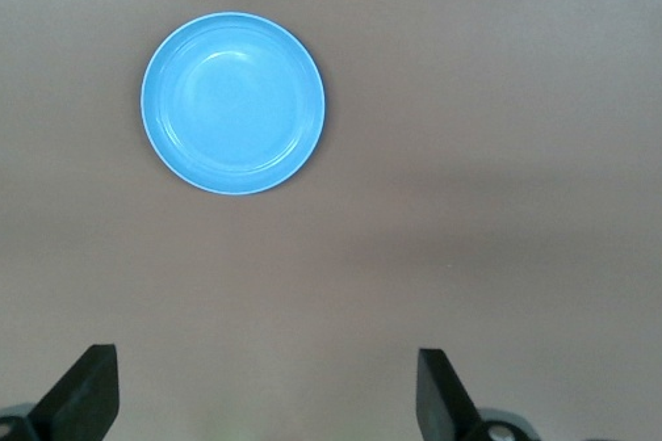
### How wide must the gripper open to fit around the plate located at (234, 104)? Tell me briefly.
Best guess: 20.2 cm.

